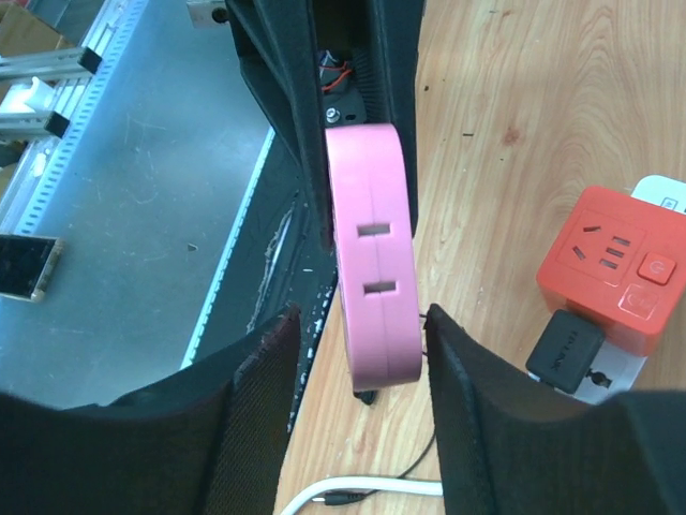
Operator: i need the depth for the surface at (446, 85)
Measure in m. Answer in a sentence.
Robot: In camera coordinates, the surface at (446, 85) has a depth of 0.402 m.
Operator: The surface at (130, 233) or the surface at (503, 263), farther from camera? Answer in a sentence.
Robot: Of the surface at (130, 233) and the surface at (503, 263), the more remote from the camera is the surface at (130, 233).
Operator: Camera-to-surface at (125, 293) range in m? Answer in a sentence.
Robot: In this image, the depth of the surface at (125, 293) is roughly 0.498 m.
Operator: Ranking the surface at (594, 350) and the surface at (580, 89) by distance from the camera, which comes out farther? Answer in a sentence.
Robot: When the surface at (594, 350) and the surface at (580, 89) are compared by camera distance, the farther is the surface at (580, 89).
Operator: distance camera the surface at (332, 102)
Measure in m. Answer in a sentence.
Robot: The surface at (332, 102) lies at roughly 0.445 m from the camera.
